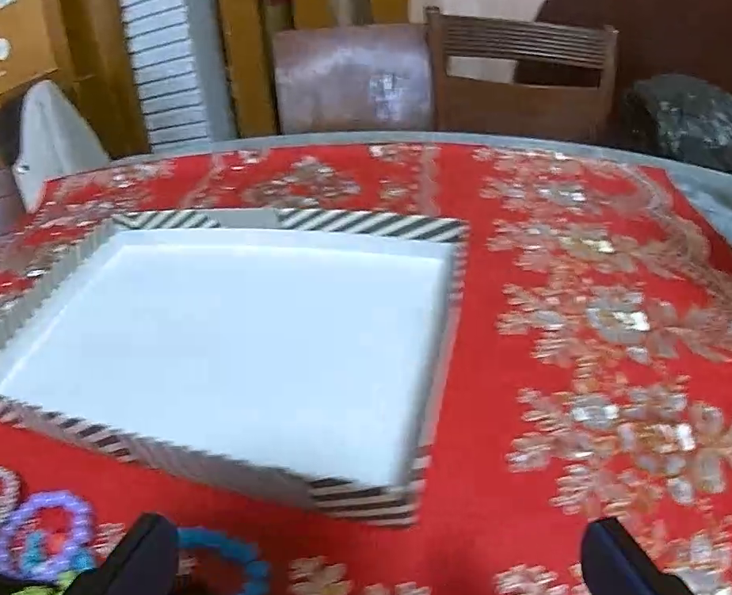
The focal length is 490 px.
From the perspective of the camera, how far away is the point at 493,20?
825mm

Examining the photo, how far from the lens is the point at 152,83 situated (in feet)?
3.596

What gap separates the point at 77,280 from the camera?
1.246 feet

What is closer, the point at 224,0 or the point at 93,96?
the point at 224,0

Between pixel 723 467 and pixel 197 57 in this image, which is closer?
pixel 723 467

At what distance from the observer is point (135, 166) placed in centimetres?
61.7

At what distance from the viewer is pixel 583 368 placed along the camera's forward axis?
0.273m

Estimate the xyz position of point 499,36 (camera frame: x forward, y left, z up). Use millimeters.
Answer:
(841, -255, 528)

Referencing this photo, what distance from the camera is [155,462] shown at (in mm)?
218

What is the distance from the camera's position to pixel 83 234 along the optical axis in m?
0.491

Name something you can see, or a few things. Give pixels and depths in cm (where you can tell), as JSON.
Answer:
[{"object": "striped tray", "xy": [367, 501], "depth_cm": 18.7}, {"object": "blue bead bracelet", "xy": [232, 572]}]

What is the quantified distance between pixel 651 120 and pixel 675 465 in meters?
0.698

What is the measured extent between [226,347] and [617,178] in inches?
18.58

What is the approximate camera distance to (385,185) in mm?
499

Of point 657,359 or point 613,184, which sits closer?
point 657,359

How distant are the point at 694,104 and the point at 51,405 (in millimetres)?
954

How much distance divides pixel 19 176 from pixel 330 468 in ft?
3.628

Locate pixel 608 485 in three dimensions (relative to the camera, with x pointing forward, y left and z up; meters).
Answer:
(0.207, -0.122, -0.090)
